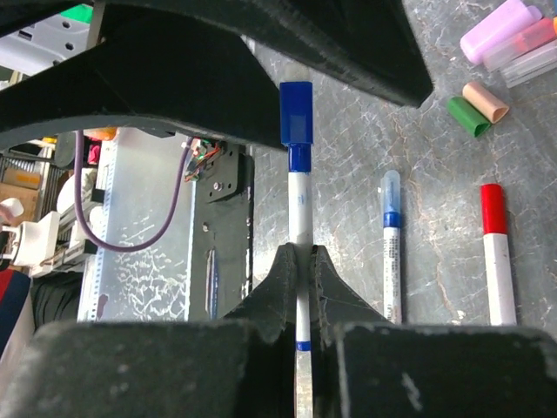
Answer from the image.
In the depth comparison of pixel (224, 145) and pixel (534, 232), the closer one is pixel (534, 232).
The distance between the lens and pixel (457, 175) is 239mm.
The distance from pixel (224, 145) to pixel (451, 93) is 278mm.
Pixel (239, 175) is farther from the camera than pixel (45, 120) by 303mm.
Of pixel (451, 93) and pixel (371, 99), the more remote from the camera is pixel (371, 99).
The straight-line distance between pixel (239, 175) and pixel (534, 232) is 300mm.
